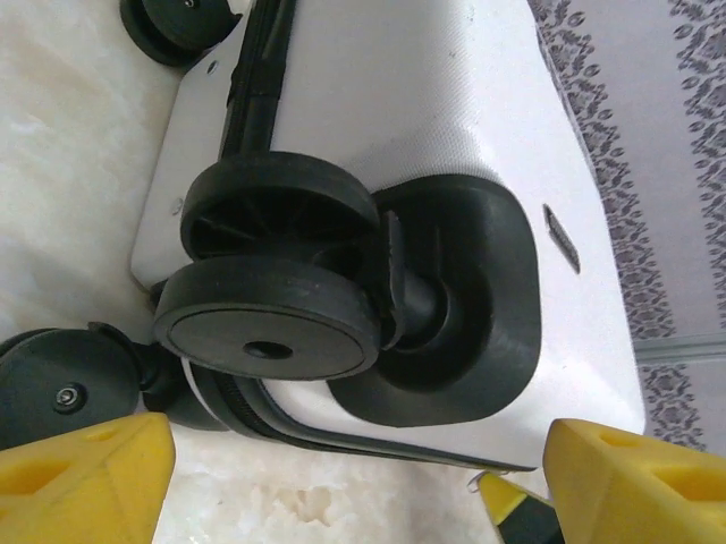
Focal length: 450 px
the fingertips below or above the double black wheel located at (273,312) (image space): Below.
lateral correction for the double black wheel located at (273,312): Left.
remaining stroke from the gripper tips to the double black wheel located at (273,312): 1.5 cm.
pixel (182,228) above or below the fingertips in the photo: Above.
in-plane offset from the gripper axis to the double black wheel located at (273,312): Left 1.9 cm, up 2.2 cm.
